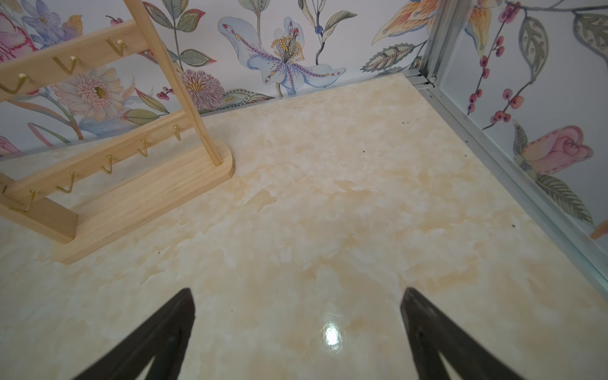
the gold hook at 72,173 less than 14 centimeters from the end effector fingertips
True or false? False.
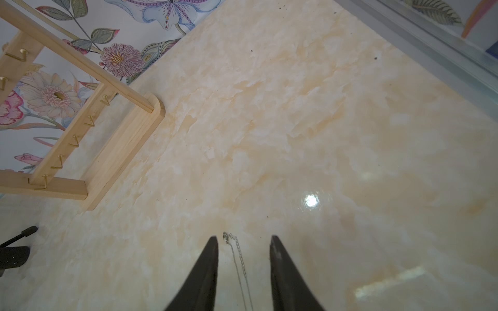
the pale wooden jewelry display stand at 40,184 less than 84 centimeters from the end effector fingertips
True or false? True.
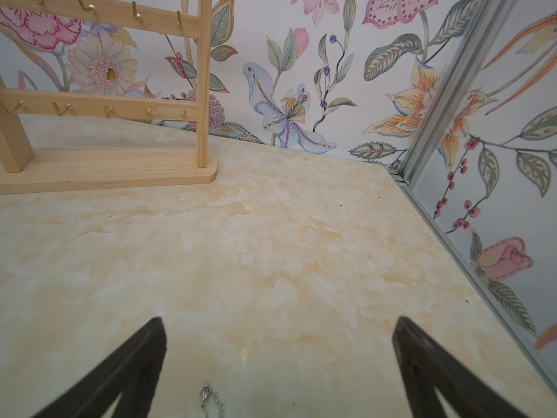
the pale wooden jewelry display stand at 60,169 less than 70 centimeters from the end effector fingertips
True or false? True.
